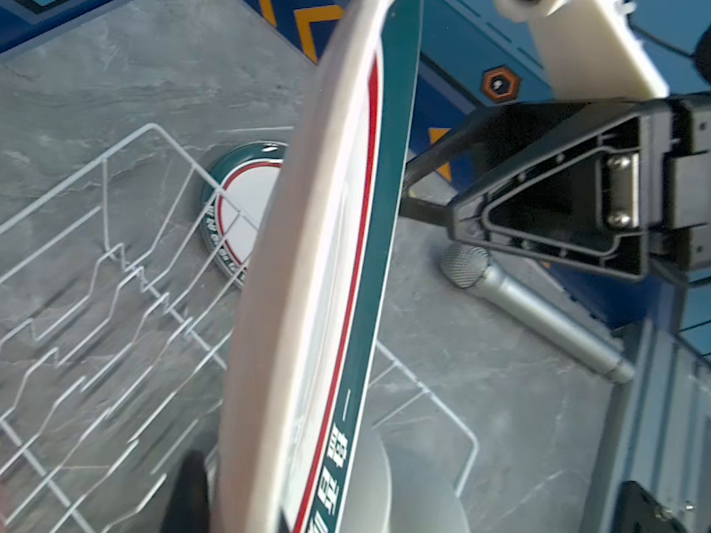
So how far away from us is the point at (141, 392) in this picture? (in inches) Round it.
16
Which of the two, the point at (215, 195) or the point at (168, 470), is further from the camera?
point at (215, 195)
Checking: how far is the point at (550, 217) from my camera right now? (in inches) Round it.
10
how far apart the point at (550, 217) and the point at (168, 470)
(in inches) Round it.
12
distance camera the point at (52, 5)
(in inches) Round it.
19
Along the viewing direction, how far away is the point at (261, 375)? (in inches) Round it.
3
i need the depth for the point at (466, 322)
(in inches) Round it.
24
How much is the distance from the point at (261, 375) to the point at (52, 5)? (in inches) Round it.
24
